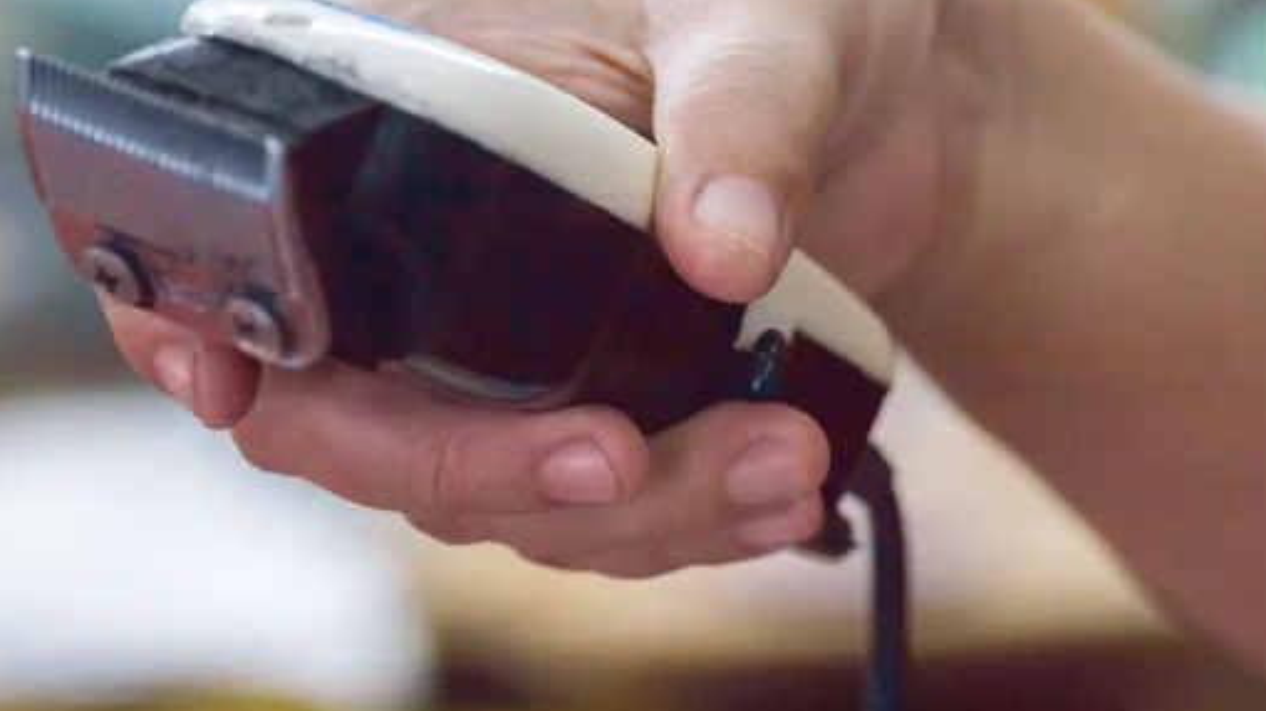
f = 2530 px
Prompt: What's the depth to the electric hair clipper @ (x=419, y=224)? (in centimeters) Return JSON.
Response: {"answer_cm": 39.5}

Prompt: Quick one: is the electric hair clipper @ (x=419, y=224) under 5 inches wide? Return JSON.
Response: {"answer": true}

